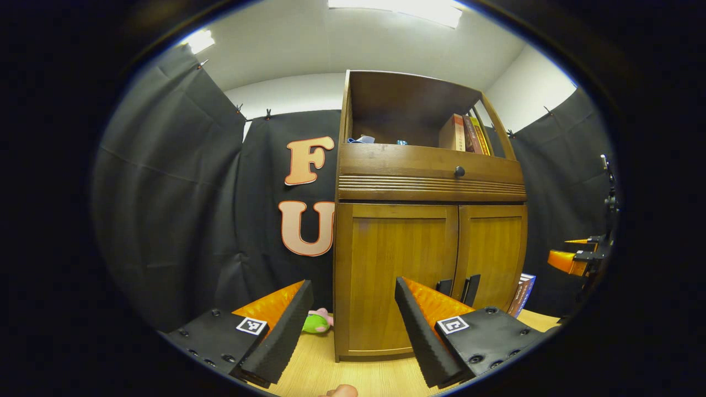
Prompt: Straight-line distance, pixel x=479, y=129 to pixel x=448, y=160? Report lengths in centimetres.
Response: 40.7 cm

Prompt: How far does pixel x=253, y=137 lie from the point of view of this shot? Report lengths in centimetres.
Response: 96.8 cm

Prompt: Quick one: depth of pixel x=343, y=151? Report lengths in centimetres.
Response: 39.5 cm

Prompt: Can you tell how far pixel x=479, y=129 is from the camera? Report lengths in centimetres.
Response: 54.2 cm

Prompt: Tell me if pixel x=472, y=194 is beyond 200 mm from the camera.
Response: Yes

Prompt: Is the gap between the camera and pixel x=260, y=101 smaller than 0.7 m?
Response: No

